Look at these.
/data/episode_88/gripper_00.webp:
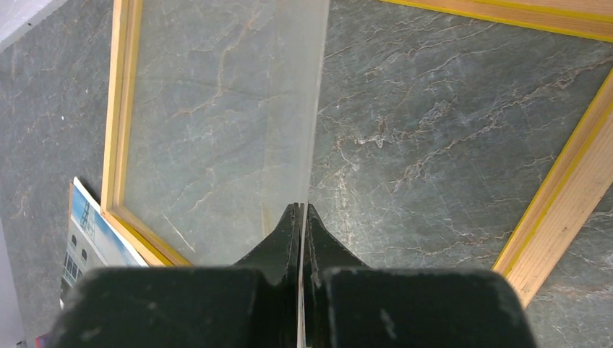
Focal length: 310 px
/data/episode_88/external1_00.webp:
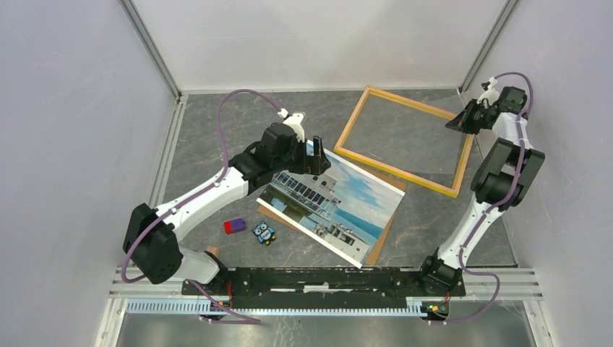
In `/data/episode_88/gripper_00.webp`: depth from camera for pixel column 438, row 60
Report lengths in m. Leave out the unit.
0.189
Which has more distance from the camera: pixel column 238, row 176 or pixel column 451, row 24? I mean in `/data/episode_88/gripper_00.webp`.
pixel column 238, row 176
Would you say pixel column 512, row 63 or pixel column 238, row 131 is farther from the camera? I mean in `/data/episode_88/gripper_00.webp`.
pixel column 238, row 131
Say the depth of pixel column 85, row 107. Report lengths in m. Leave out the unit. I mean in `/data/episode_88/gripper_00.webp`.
0.441
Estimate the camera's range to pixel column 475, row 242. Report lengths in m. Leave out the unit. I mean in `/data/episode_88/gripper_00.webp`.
0.192
